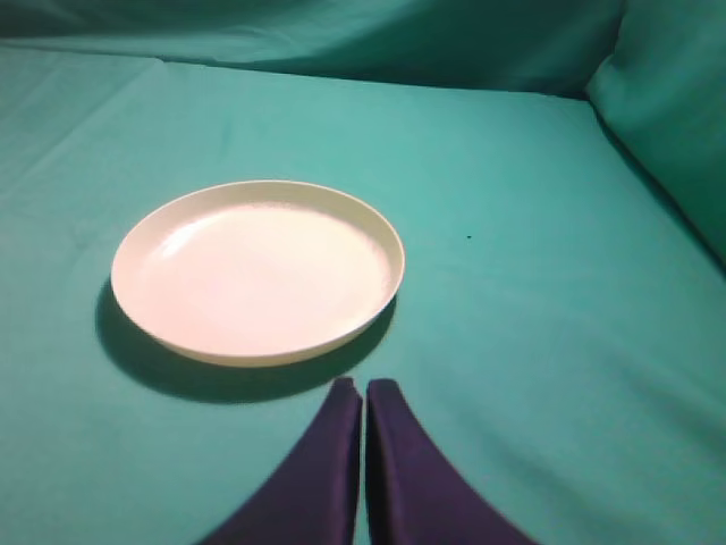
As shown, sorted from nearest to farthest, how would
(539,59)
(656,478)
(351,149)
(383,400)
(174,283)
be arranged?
1. (383,400)
2. (656,478)
3. (174,283)
4. (351,149)
5. (539,59)

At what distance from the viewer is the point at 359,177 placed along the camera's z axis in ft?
1.570

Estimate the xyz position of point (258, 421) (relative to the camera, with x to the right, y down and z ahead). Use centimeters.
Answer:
(-5.5, 8.6, 28.3)

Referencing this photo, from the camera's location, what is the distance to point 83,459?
0.864ft

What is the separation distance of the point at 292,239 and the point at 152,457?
17.6cm

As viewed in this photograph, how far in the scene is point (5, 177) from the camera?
1.465 ft

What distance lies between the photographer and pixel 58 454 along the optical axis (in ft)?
0.866

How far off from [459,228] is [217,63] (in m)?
0.420

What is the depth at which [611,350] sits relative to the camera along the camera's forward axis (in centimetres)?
33.3

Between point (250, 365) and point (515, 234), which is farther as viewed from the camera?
point (515, 234)

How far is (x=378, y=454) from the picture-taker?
90 millimetres

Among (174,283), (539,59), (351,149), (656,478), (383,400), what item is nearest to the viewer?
(383,400)

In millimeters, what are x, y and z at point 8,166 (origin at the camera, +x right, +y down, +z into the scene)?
(-293, -70, 461)

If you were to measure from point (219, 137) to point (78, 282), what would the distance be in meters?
0.212

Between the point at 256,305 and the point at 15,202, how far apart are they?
22.1 centimetres

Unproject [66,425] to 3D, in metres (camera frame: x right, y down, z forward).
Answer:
(-0.147, 0.085, 0.277)

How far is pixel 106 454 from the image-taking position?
266 mm

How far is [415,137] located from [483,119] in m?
0.087

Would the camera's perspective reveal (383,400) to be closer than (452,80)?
Yes

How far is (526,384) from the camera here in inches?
12.22

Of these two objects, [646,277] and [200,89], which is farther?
[200,89]

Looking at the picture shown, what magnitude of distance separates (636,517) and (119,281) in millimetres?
297

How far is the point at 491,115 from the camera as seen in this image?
0.592 m
